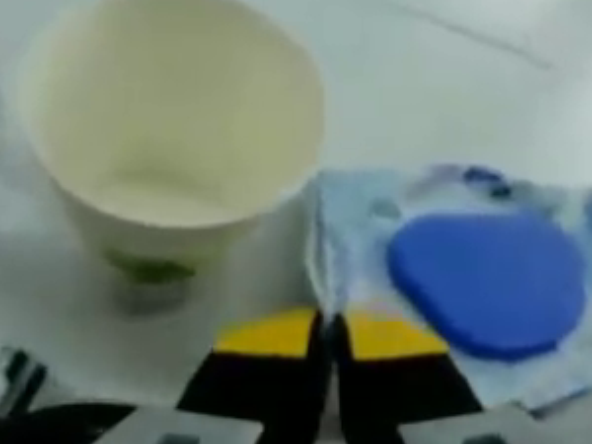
> From this vantage point, how far off is point (492,190)? (in cm) No need to be exact. Tell me briefly.
Point (492,190) has a depth from the camera of 19 cm.
> Checking: how far is point (482,18) from point (54,77)? (in cm) No need to be exact. Tell me briefly.
As the crow flies, point (482,18) to point (54,77) is 39 cm.
> Of point (200,399) and point (482,18), which lies nearer to the camera? Tell me briefly.
From the camera's viewpoint, the closer of point (200,399) and point (482,18) is point (200,399).
> depth from camera for point (54,77)
(in cm) No need to be exact. Tell me briefly.
The z-distance from the camera to point (54,77) is 8 cm.
> Please estimate how far point (510,150) lies from point (441,68). (in cm) No need to be exact. Tell me briefly.
The Euclidean distance from point (510,150) to point (441,68) measures 8 cm.
> How much distance separates the camera from point (441,68)? (in cm) No need to be exact. Tell me briefly.
Point (441,68) has a depth from the camera of 27 cm.
> At what distance from the camera does point (510,150) appear? (in cm) No need to be exact. Tell me briefly.
Seen from the camera, point (510,150) lies at a depth of 25 cm.
